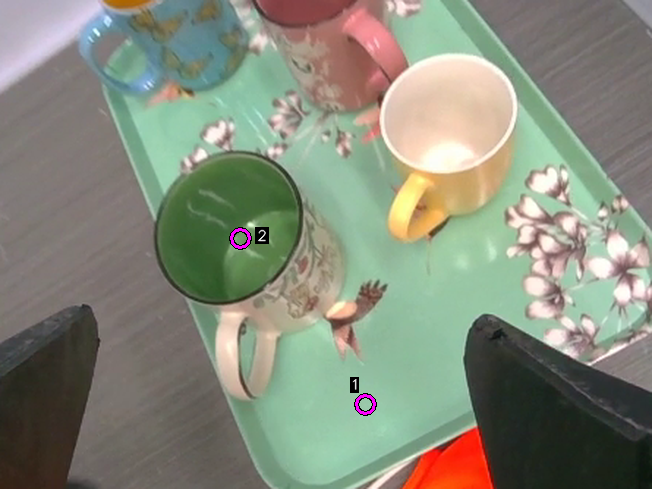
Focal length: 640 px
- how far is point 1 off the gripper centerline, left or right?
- right by 5.7 cm
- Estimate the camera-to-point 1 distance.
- ~44.6 cm
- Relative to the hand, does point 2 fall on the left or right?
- left
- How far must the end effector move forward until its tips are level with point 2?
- ~24.5 cm
